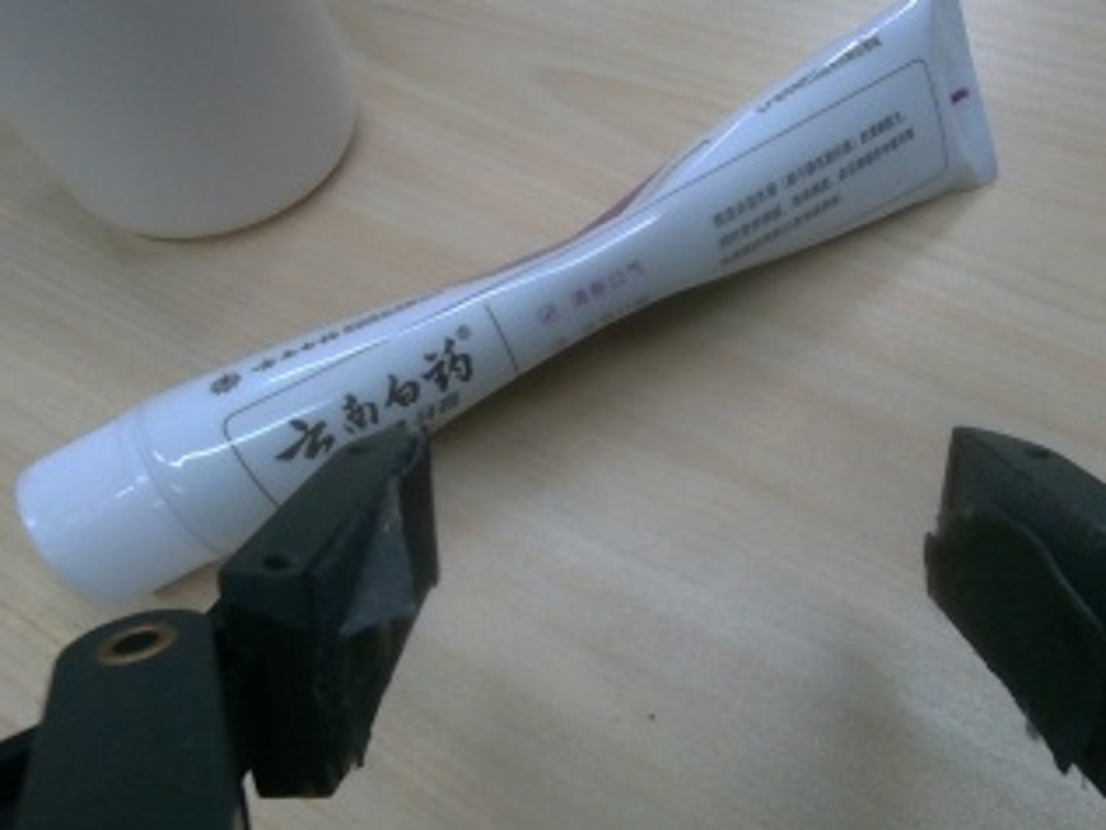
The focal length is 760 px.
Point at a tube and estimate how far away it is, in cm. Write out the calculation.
Location: (859, 138)
Endpoints: (32, 539), (974, 76)
Size in the image = sqrt((974 - 32)^2 + (539 - 76)^2) = 1050 px
Physical size ≈ 19.5 cm
Depth = focal length * physical size / size in the image = 760 * 19.5 / 1050 = 14.1 cm
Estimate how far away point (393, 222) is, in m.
0.178
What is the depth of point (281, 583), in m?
0.062
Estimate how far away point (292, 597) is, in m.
0.063
